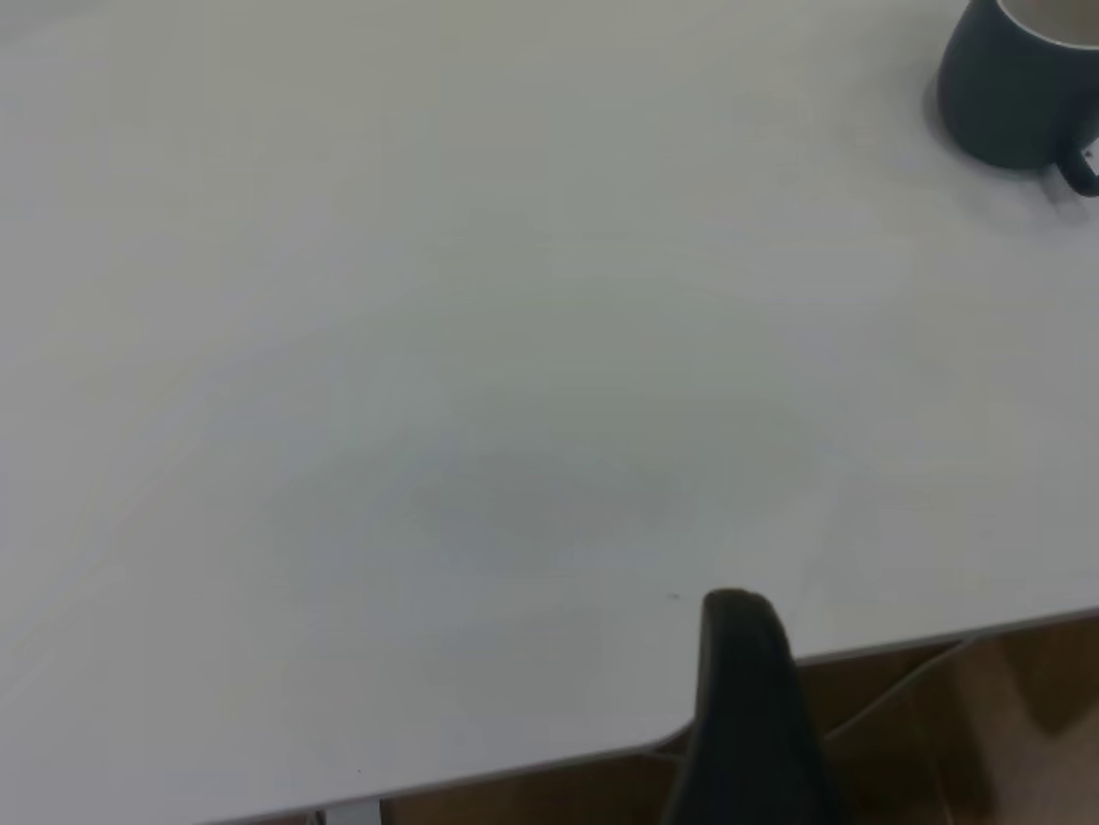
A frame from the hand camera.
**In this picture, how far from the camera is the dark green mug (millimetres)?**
525 millimetres

